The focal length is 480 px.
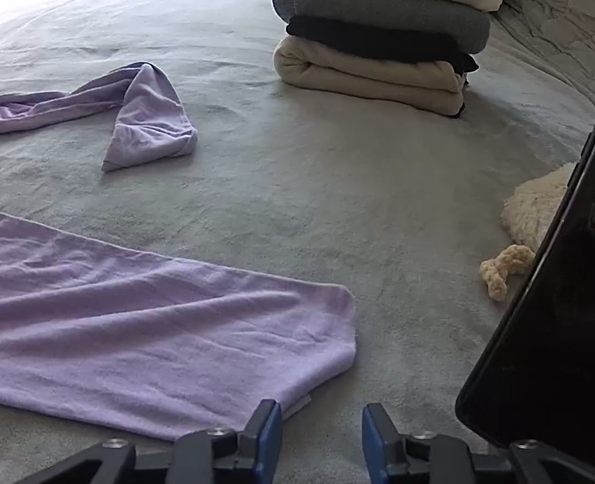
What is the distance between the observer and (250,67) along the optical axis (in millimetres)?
500

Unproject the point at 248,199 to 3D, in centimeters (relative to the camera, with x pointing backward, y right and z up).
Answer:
(-29.7, -3.1, 2.7)

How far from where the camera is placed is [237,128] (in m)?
0.386

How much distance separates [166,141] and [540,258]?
0.275 metres

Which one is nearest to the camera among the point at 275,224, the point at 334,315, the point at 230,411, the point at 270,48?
the point at 230,411

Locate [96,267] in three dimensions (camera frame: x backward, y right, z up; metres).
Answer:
(-0.239, -0.107, -0.011)

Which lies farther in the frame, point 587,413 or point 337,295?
point 337,295

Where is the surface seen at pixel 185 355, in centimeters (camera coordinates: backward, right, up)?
(-19.7, -4.9, -4.8)

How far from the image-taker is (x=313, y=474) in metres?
0.160

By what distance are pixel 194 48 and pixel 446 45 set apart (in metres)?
0.306

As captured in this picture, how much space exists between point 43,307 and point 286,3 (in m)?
0.358

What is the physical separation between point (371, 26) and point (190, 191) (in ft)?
0.816

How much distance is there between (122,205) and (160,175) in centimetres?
4.4

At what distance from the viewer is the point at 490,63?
1.947ft

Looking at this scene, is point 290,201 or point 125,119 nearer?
point 290,201

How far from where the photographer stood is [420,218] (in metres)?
0.296

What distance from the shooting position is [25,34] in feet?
2.089

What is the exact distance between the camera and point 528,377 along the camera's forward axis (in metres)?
0.138

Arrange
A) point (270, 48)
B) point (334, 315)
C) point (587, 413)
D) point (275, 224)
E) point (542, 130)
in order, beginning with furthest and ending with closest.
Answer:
point (270, 48), point (542, 130), point (275, 224), point (334, 315), point (587, 413)

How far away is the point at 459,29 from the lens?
0.398m

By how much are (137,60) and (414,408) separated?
19.41 inches

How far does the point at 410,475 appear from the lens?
83mm

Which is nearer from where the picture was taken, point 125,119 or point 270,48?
point 125,119
